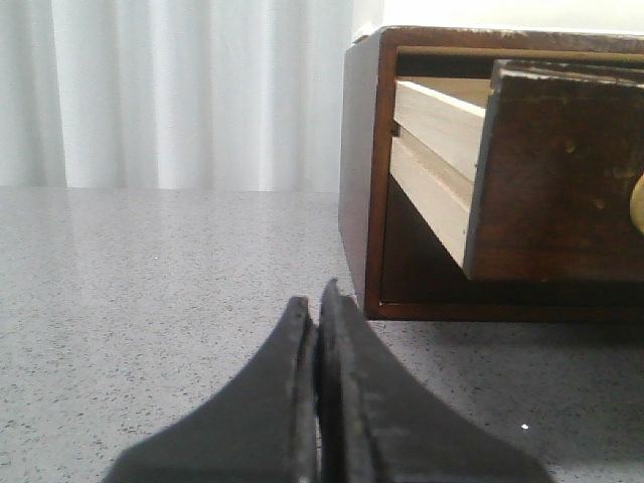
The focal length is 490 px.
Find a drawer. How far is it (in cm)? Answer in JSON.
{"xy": [519, 165], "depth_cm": 17.3}
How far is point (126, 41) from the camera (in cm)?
71.5
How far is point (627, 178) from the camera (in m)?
0.18
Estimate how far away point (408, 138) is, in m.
0.32
